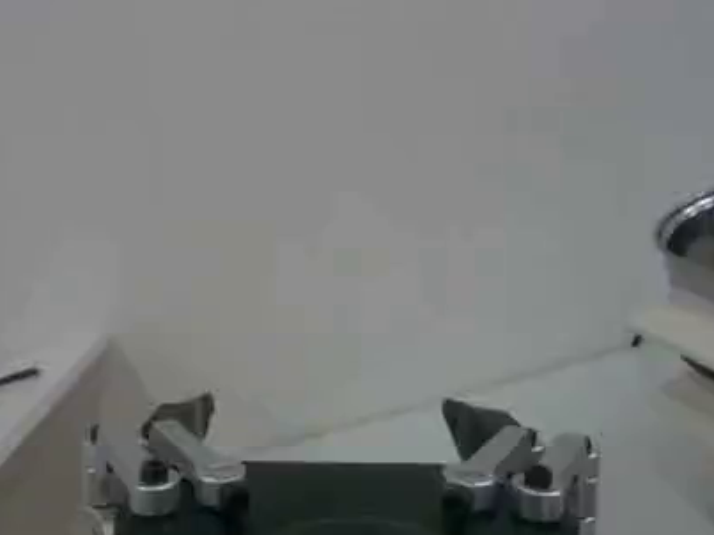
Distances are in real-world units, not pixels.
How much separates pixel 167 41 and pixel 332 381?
44.1 cm

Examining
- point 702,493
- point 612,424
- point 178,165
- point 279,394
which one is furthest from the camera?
point 279,394

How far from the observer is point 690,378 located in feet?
1.31

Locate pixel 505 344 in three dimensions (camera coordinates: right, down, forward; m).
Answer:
(0.181, 0.095, 0.739)

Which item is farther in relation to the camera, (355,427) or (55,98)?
(355,427)

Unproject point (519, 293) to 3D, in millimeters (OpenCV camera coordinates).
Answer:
(195, 31, 729)

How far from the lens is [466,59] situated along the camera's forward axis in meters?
0.66

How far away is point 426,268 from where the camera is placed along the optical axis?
71.0cm

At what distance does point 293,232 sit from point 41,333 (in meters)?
0.33

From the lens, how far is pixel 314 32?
0.64 meters

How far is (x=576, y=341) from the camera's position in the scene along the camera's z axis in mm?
749

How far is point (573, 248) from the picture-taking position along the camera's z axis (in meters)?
0.72

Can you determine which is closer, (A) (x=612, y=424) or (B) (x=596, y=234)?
(A) (x=612, y=424)

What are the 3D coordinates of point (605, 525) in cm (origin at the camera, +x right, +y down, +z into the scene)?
(19.6, 20.5, 48.0)

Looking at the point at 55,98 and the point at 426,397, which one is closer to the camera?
the point at 55,98

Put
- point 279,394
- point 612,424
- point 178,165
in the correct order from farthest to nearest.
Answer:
1. point 279,394
2. point 178,165
3. point 612,424

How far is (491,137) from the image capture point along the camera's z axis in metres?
0.69

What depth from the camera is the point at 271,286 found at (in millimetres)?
696

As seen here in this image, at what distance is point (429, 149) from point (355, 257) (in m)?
0.15

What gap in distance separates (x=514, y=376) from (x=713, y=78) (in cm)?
40.8

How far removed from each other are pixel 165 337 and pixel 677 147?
2.115 feet

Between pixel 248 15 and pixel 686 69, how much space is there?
494 millimetres

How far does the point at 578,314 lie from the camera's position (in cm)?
74.2
